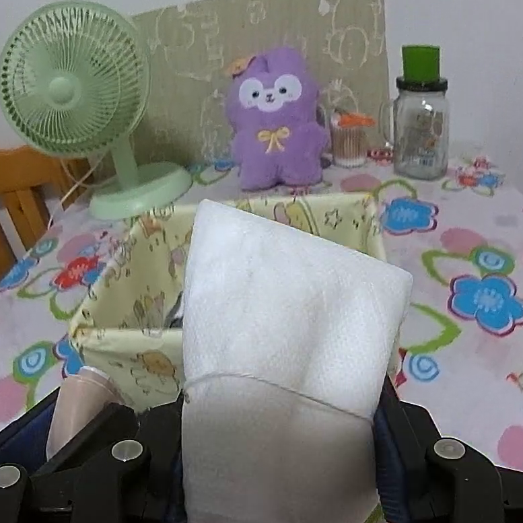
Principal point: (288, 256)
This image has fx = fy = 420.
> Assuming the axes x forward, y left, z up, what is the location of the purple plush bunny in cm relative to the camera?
54.9, 0.8, 17.2
